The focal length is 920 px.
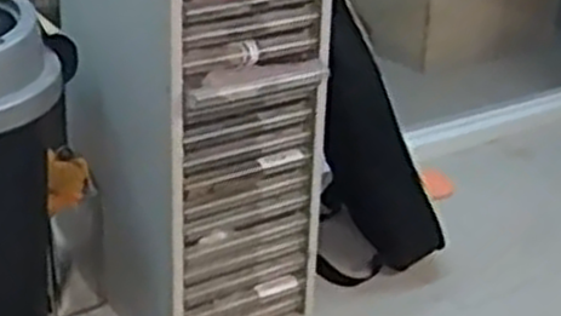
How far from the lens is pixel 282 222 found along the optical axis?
154.2 centimetres

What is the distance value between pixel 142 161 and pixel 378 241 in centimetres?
62.5

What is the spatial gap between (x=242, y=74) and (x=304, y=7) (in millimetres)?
146

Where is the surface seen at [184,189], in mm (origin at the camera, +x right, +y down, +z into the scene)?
(-144, 47, 1377)

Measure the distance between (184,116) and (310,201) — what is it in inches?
12.85

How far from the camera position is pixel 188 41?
50.95 inches

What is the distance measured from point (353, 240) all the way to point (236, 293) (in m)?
0.454

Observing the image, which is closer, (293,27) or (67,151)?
(293,27)

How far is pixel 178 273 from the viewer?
4.775ft

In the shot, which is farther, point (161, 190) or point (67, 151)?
point (67, 151)

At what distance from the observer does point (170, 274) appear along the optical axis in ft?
4.747

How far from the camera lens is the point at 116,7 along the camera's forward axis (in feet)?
4.500

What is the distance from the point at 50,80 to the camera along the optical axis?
1.321 meters

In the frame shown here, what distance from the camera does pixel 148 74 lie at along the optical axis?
1.346 m

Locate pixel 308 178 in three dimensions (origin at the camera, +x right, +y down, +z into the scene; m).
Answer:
(0.045, 0.033, 1.530)

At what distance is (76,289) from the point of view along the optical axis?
173.5 cm

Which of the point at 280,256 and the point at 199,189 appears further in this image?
the point at 280,256

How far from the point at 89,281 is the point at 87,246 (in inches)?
3.12

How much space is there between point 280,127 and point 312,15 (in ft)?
0.603

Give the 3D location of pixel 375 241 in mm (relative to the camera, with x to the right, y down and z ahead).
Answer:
(187, 166, 1881)

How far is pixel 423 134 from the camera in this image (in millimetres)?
2848
